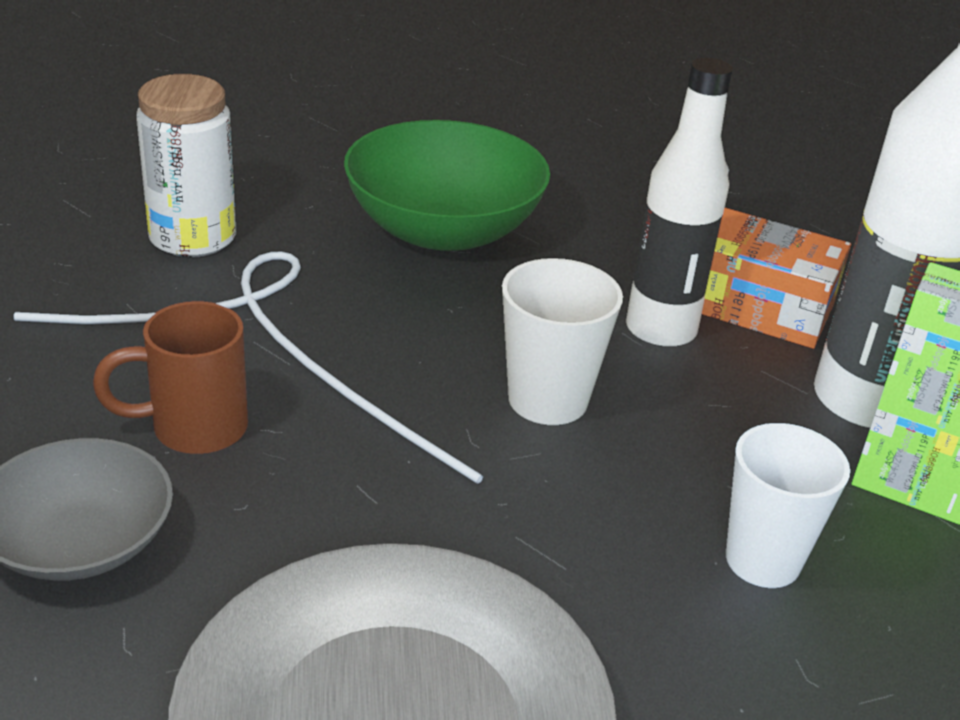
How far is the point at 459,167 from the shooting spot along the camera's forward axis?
3.892ft

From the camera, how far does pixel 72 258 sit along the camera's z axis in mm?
1056

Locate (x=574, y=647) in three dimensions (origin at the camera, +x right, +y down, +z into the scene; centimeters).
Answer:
(5.6, 16.9, 72.6)

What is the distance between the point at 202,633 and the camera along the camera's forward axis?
0.71m

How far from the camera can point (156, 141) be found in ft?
3.29

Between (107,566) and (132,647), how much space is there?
0.167ft

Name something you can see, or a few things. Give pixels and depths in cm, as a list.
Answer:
- cup (774, 515): 75.8 cm
- mug (187, 385): 83.2 cm

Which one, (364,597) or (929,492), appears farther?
(929,492)

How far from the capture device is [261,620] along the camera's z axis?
2.398ft

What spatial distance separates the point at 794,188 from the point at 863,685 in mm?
639

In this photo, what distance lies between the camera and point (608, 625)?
76.7 cm

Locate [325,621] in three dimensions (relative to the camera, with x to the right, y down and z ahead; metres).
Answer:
(-0.093, 0.157, 0.743)

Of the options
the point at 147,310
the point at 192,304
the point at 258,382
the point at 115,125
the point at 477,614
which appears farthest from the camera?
the point at 115,125

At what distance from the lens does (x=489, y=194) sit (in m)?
1.17

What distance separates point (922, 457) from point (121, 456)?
21.44 inches

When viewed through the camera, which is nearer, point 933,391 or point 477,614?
point 477,614

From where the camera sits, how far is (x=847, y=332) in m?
0.92

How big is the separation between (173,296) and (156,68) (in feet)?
1.51
